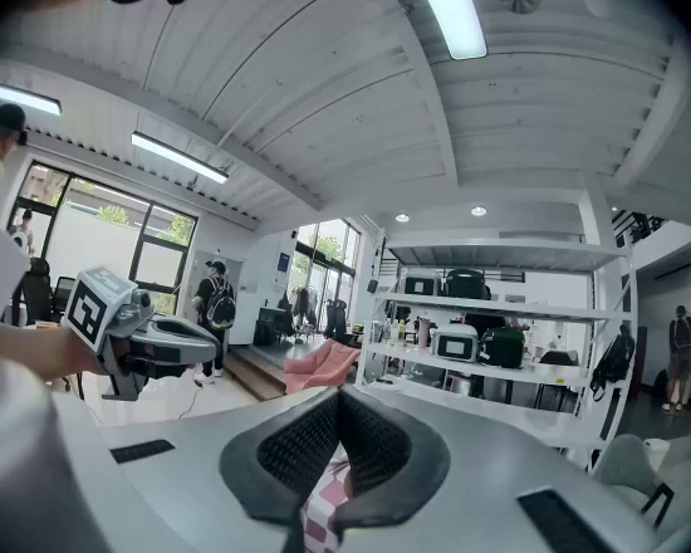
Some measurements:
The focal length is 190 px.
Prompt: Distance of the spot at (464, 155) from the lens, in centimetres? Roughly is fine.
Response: 157 cm.

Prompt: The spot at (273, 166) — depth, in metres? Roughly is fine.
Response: 2.11 m.

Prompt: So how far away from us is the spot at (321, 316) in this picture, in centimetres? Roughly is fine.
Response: 573 cm.

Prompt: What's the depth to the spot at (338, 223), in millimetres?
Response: 6497 mm.

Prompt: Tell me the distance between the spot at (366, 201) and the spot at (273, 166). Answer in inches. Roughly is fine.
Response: 50 in.

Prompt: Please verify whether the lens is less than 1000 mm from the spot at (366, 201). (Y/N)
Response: N.

